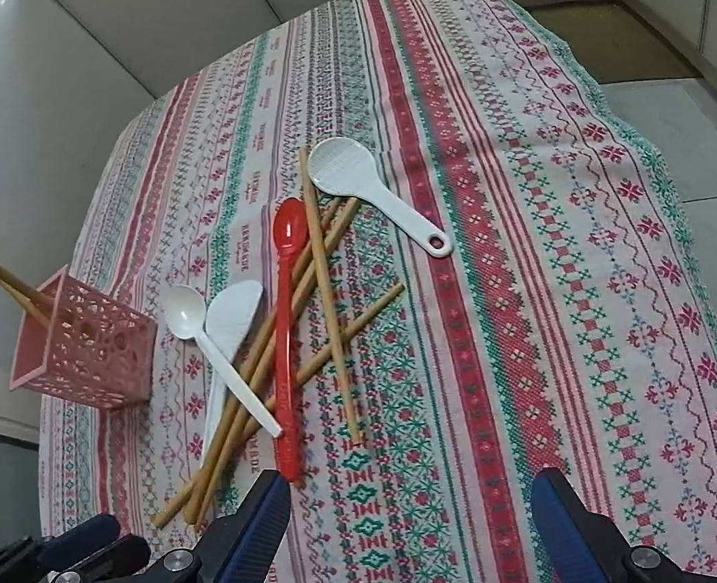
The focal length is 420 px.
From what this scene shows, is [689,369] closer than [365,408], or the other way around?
[689,369]

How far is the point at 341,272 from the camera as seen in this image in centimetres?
26.9

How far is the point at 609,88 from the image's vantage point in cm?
65.4

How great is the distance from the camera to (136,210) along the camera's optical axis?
1.461 feet

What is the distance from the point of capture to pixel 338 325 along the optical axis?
0.786ft

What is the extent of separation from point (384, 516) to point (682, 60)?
104.9 cm

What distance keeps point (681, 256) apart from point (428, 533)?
0.21 m

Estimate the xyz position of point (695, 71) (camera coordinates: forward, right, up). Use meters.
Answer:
(0.598, 0.686, 0.531)

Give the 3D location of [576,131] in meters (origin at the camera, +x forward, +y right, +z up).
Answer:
(0.243, 0.141, 0.115)

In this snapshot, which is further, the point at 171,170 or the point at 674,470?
the point at 171,170

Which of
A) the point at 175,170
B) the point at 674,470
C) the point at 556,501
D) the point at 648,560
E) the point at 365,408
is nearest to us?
the point at 648,560

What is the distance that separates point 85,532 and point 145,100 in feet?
3.68

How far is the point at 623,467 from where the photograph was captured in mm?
155

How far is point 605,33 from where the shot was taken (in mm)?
733

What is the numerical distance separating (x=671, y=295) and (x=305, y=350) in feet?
0.70

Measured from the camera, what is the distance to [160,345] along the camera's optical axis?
1.038 ft

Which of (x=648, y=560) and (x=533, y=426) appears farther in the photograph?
(x=533, y=426)

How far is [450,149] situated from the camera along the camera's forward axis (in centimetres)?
27.1

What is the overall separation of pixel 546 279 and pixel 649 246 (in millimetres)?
65

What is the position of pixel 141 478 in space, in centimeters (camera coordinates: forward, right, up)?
(27.2, -17.5, -13.5)

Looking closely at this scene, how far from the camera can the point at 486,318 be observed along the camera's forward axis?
21.6 cm

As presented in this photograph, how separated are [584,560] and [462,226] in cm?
20.8

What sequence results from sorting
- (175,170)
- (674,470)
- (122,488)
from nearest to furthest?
1. (674,470)
2. (122,488)
3. (175,170)
